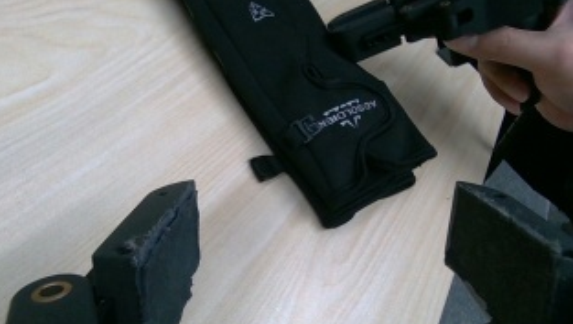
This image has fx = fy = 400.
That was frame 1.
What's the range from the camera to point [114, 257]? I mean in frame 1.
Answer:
approximately 65 mm
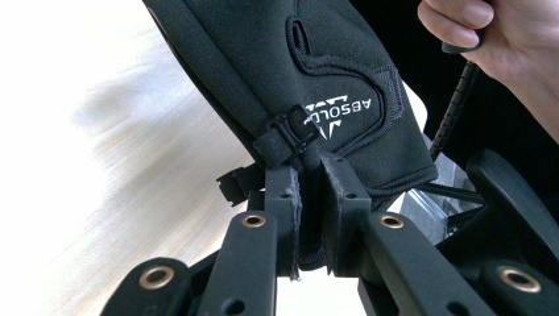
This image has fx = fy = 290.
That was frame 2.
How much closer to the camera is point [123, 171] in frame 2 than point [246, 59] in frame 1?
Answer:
56 mm
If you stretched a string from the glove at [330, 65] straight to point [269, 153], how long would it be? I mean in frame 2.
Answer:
approximately 47 mm
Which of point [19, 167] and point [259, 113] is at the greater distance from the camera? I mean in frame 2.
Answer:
point [19, 167]
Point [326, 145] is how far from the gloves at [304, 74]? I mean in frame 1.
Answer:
approximately 49 mm
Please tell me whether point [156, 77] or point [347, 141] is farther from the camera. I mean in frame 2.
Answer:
point [156, 77]
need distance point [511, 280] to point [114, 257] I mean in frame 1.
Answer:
approximately 74 mm
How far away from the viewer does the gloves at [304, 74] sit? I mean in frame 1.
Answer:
approximately 235 mm
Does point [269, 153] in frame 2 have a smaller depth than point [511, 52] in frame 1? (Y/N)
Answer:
Y
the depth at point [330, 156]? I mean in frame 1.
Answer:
approximately 211 mm
